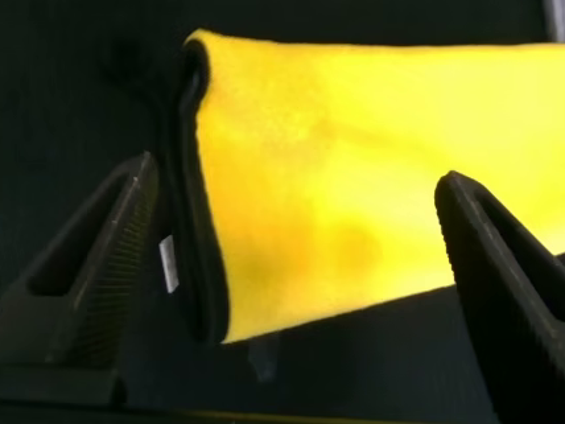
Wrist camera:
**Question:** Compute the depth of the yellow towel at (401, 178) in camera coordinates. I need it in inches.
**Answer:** 9.2 inches.

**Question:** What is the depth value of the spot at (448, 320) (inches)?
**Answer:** 11.0 inches.

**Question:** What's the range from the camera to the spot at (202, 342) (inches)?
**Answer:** 7.6 inches.

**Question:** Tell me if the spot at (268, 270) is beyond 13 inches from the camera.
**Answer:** No.

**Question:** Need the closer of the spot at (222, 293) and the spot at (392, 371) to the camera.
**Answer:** The spot at (222, 293).

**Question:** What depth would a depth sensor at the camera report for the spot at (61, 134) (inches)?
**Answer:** 7.3 inches.

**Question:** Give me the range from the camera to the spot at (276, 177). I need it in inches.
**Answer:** 8.2 inches.

